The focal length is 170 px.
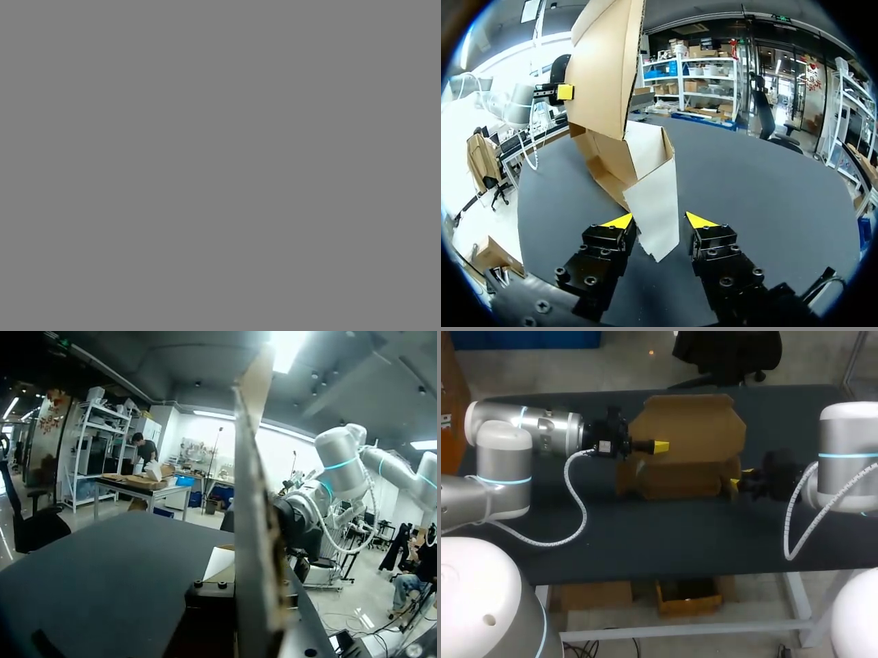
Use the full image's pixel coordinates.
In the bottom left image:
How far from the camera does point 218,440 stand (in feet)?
15.52

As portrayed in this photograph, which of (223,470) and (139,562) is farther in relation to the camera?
(223,470)

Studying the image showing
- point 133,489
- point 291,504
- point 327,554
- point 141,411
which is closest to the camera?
point 291,504

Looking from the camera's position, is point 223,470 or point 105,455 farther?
point 223,470

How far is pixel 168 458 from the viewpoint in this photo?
4.66 meters

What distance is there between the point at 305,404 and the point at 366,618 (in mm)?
4372

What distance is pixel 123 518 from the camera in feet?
2.04

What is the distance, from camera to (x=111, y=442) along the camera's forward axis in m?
2.92

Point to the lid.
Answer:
[254,548]

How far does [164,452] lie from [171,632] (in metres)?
4.62

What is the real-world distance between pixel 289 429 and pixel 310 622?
5.06 metres

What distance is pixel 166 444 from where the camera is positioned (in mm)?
4413

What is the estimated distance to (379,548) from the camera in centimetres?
308.5

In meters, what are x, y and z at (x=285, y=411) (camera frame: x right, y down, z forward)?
(1.810, -2.406, 4.226)

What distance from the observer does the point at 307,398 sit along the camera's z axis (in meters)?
3.25

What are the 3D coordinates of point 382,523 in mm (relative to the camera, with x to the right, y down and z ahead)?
(4585, 723, 3149)

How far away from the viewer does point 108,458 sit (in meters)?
2.70

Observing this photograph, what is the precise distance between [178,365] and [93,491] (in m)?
3.14
